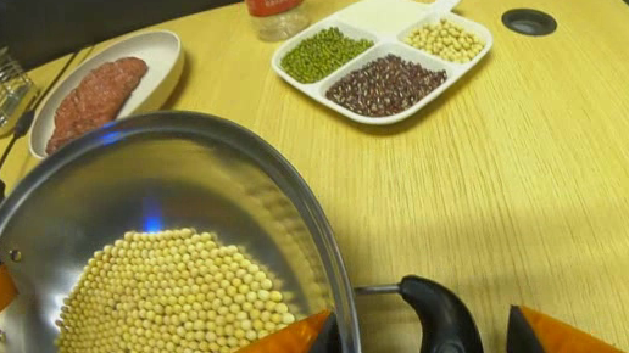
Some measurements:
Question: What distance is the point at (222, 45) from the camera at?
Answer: Approximately 41.8 cm

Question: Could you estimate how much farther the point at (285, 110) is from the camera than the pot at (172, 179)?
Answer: Approximately 7.9 cm

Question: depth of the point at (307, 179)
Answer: Approximately 25.8 cm

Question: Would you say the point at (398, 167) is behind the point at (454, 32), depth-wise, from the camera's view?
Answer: No

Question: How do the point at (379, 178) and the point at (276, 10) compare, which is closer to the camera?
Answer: The point at (379, 178)

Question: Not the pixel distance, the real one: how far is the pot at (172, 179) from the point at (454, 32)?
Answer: Approximately 26.1 cm

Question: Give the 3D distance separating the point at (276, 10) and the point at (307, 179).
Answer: Approximately 21.6 cm

